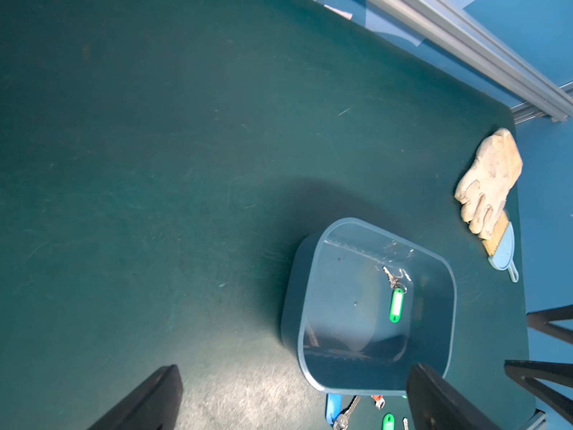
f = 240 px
The camera's distance to the blue brush at (501, 249) comes out to 0.50 m.
The distance between the lens and the beige glove at (489, 181) is 0.49 m.
For pixel (341, 245) versus pixel (118, 362), the deeper object is pixel (341, 245).
Of pixel (54, 310) and pixel (100, 23), the one with the larger depth is pixel (100, 23).
The image puts pixel (297, 77) at a depth of 0.31 m.
The beige glove at (489, 181) and pixel (100, 23) sit about 0.65 m from each other.
Pixel (175, 37) has a depth from the camera of 0.25 m.
